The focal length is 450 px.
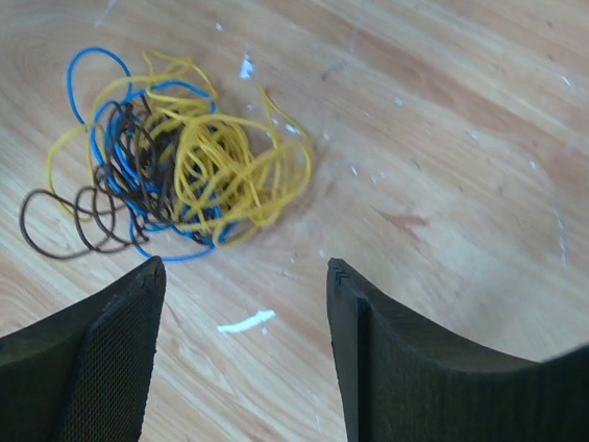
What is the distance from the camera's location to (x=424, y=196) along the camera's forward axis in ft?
0.74

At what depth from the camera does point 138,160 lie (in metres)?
0.22

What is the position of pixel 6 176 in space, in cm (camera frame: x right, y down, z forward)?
(-18.0, -2.8, 26.7)

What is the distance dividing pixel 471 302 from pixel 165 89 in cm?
19.6

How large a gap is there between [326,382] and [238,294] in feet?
0.22

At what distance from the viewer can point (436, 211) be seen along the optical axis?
225 millimetres

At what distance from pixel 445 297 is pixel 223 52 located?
17.2cm

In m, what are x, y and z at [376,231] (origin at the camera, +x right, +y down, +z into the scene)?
(0.041, 0.005, 0.231)

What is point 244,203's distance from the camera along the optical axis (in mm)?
224

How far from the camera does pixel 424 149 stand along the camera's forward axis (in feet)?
0.74

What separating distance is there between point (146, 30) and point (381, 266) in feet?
0.60

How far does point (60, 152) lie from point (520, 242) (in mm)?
257

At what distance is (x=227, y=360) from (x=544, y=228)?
0.17m

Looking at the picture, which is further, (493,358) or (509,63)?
(509,63)

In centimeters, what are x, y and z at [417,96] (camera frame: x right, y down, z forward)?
(6.0, -6.2, 22.4)

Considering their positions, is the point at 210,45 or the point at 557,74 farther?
the point at 210,45

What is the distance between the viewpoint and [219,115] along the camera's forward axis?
22.2 cm

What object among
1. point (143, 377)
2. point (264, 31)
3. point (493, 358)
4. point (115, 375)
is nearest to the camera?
point (493, 358)

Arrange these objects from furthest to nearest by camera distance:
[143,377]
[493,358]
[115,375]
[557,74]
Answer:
1. [557,74]
2. [143,377]
3. [115,375]
4. [493,358]

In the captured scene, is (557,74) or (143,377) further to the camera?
(557,74)

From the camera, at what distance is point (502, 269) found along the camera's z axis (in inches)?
8.73

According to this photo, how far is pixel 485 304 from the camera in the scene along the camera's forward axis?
224mm

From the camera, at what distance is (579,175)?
21.4 cm
